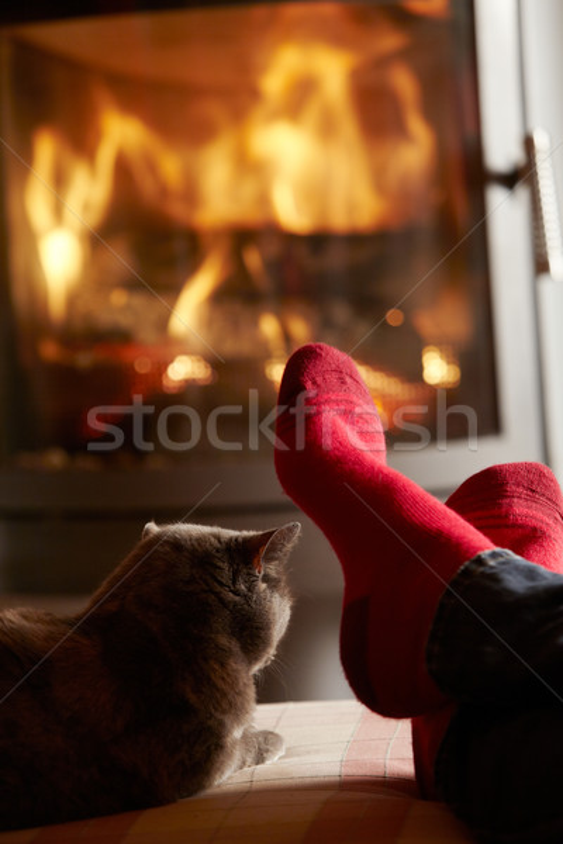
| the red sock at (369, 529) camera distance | 83.0 centimetres |
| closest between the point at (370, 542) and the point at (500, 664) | The point at (500, 664) |
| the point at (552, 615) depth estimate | 69.3 centimetres |
